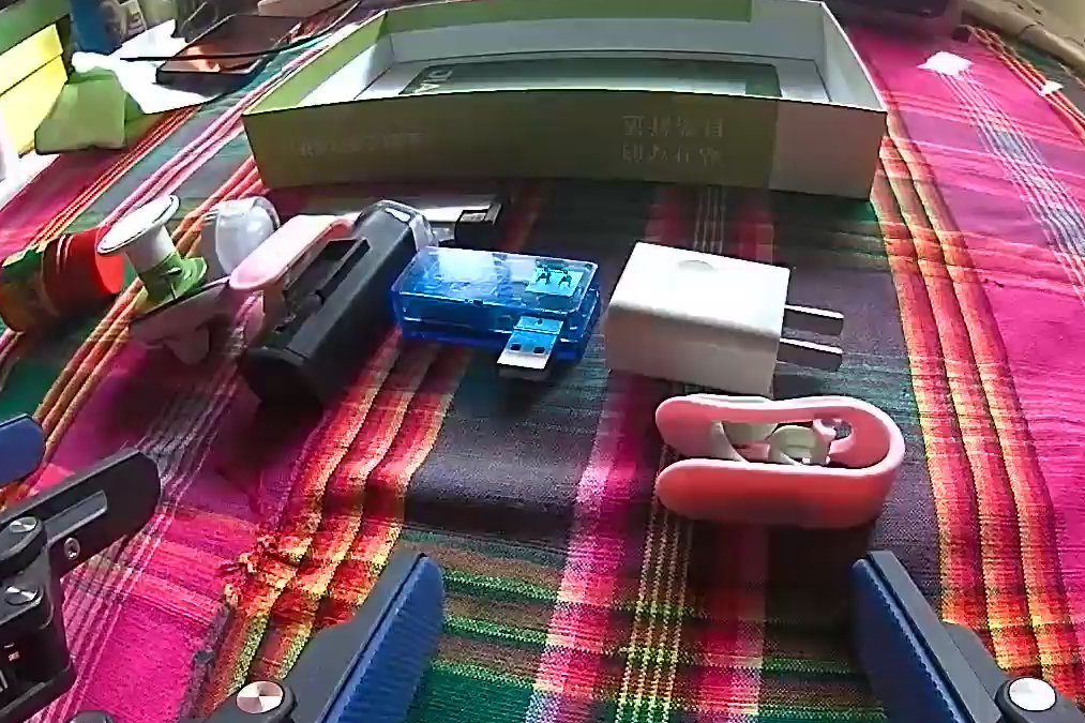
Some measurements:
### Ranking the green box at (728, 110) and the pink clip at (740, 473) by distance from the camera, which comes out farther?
The green box.

